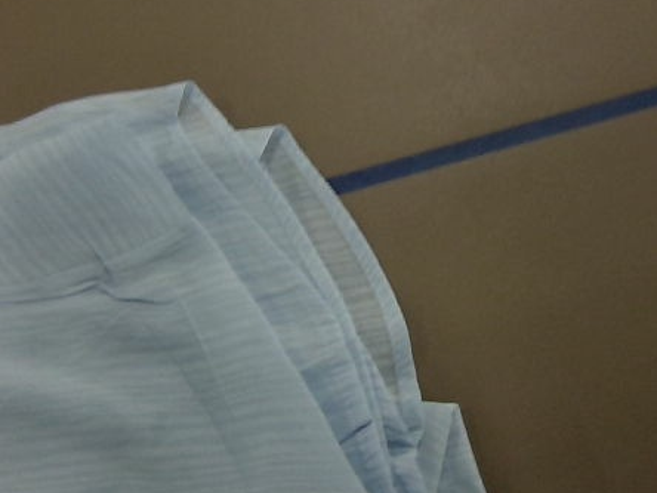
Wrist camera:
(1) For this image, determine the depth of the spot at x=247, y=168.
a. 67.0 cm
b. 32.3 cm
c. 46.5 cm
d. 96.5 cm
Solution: b
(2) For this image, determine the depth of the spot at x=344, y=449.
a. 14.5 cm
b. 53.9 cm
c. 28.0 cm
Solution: c
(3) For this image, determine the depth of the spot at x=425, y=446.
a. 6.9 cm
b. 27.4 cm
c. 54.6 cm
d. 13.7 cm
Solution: b
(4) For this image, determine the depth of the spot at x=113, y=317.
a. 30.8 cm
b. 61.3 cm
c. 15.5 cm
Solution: a
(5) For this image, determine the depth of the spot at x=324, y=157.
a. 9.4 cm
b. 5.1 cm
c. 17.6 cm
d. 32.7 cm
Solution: d
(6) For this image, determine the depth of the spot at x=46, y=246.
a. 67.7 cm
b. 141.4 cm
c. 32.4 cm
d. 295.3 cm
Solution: c
